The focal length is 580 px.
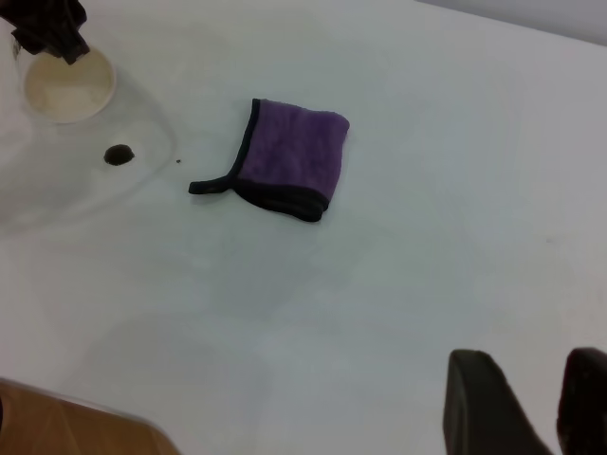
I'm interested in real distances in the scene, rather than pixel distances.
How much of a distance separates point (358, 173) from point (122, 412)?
1.023 feet

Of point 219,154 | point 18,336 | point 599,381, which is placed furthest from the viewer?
point 219,154

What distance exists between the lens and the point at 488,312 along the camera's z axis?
51.4 centimetres

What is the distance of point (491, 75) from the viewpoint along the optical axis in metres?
0.678

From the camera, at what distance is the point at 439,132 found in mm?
624

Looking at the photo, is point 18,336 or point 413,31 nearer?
point 18,336

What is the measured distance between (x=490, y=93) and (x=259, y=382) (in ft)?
1.390

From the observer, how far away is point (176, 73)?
2.102 ft

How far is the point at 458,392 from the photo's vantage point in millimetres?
106

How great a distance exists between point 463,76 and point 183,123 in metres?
0.326

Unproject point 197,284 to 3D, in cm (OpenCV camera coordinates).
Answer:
(-8.8, 4.6, 50.7)

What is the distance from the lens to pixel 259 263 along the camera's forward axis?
1.716 feet

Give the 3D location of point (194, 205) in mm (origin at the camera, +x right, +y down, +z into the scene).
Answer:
(-99, -26, 552)

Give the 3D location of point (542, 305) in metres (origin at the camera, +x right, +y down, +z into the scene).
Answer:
(0.218, 0.066, 0.522)

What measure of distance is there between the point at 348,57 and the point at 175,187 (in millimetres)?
266

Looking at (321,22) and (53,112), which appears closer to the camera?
(53,112)

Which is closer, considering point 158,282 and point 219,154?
point 158,282

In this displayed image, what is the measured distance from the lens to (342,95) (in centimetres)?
64.3

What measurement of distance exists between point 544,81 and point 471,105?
104 mm

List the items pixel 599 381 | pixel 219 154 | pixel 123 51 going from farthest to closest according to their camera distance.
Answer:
1. pixel 123 51
2. pixel 219 154
3. pixel 599 381

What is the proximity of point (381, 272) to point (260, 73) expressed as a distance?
27.6 centimetres

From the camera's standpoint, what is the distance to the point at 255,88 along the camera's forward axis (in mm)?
638

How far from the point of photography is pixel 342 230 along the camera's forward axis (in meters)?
0.548
